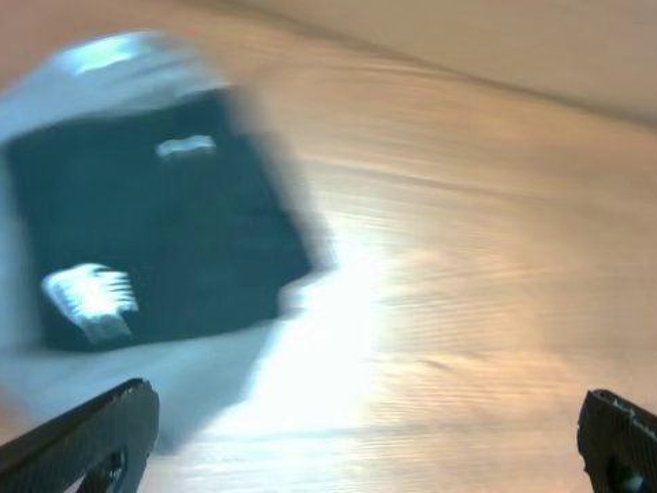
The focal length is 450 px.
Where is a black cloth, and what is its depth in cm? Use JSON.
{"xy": [179, 219], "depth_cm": 30.5}
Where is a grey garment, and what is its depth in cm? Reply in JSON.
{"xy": [197, 370], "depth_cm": 34.0}
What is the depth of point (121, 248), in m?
0.288
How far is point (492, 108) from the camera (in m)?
0.617
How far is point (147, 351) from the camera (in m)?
0.309
